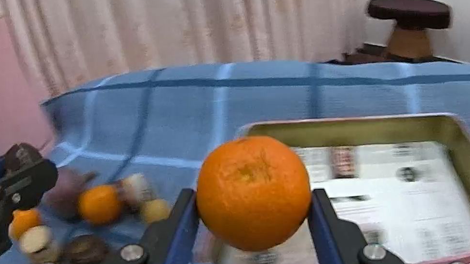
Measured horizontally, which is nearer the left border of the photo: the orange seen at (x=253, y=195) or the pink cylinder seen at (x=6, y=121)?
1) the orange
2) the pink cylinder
2
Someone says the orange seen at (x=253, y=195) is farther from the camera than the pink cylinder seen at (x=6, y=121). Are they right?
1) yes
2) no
2
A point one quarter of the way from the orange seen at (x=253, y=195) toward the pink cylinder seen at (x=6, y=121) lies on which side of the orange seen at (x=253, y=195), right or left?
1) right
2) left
2
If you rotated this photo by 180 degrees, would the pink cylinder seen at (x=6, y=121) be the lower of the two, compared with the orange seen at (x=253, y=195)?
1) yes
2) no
1
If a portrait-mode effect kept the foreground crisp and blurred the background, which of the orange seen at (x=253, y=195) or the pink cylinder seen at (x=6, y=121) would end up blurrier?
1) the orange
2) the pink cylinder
2
